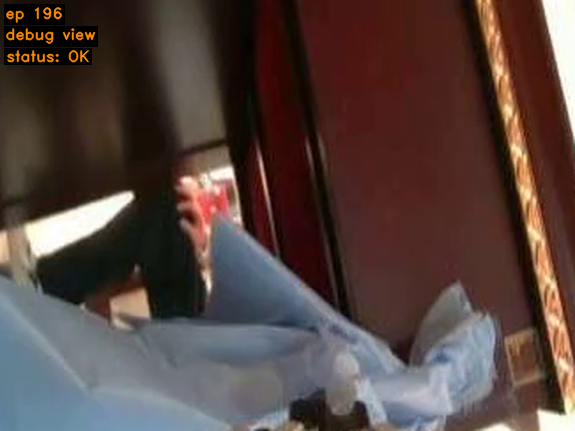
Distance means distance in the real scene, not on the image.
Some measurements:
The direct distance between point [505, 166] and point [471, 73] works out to 5.6 cm.
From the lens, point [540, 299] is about 38.3 cm away.
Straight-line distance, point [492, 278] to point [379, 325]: 8.4 cm.
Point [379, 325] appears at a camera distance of 38.2 cm.
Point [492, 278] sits 39.4 cm from the camera.
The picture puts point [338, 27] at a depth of 40.8 cm.
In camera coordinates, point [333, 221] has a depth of 39.1 cm.
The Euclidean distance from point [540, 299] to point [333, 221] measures 14.5 cm.
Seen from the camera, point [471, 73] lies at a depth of 41.3 cm.
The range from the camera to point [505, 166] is 40.4 cm.
